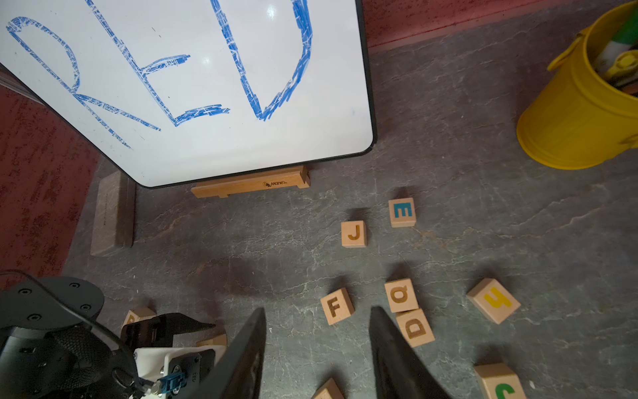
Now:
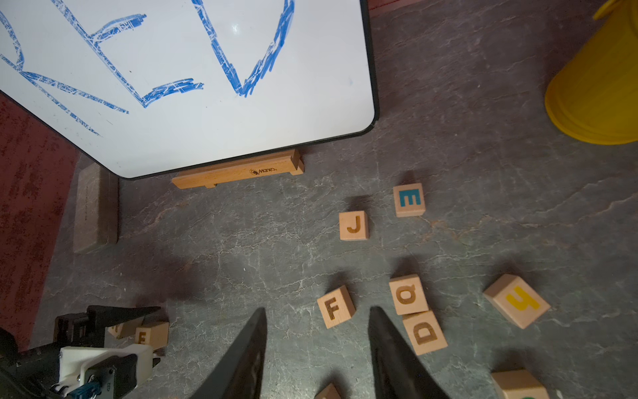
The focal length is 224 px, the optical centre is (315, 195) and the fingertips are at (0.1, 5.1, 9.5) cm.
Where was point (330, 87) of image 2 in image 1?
[336, 115]
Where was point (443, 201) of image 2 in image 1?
[431, 214]
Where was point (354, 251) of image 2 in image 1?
[354, 257]
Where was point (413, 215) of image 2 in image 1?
[406, 226]
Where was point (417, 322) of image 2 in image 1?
[408, 318]
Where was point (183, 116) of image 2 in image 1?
[208, 135]
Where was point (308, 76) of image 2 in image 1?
[318, 106]
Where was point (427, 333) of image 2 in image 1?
[417, 329]
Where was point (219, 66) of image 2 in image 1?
[245, 96]
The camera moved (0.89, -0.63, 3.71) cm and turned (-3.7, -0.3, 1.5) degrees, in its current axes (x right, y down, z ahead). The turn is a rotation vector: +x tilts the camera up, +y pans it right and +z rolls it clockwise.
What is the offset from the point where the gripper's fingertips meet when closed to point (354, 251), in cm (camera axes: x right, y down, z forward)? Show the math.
Same point in image 1: (354, 257)
Lens distortion: small, but non-square pixels can throw off triangulation
Depth by eye ≈ 27.4 cm
Right of the camera ≈ 4.8 cm
Down from the camera ≈ 6.4 cm
Offset = (right, down, depth) - fingertips = (4.8, 6.4, 27.4) - (0.1, 5.1, 9.5) = (4.7, 1.3, 17.9) cm
Between the fingers? no
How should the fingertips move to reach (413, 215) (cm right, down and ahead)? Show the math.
Same point in image 1: (406, 226)
Lens distortion: small
With the camera's turn undone = (406, 226) rotated by (3.7, 0.3, -1.5) degrees = (407, 209)
Shift in x = 407 - 413 = -6 px, too small to triangulate
Depth by eye ≈ 25.0 cm
Right of the camera = (x - centre x) * depth / focal length = (413 - 315) * 25.0 / 224 = 10.9 cm
Down from the camera = (y - centre y) * depth / focal length = (215 - 195) * 25.0 / 224 = 2.2 cm
Offset = (right, down, depth) - fingertips = (10.9, 2.2, 25.0) - (0.1, 5.1, 9.5) = (10.8, -2.9, 15.5) cm
Between the fingers? no
